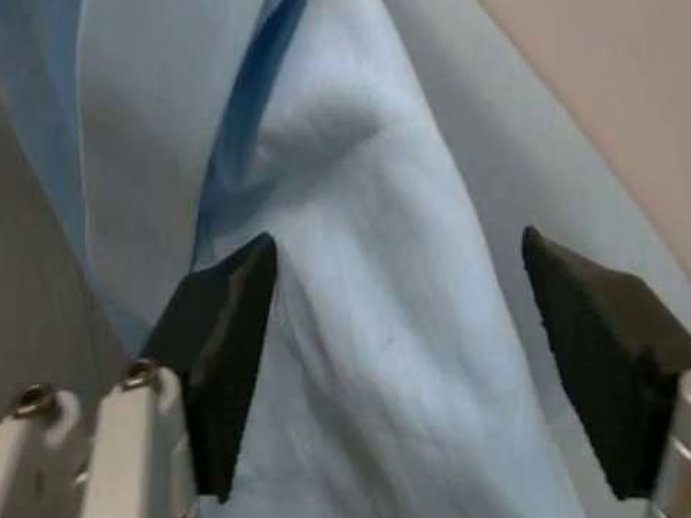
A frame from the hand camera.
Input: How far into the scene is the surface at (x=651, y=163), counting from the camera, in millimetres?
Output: 595 millimetres
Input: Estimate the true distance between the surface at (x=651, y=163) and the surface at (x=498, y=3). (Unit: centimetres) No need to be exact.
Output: 26 centimetres
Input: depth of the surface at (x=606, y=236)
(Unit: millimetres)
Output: 587 millimetres
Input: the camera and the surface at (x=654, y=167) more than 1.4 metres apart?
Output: no
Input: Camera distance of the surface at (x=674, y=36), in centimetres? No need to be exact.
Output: 54 centimetres
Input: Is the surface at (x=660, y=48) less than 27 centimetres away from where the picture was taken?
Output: no
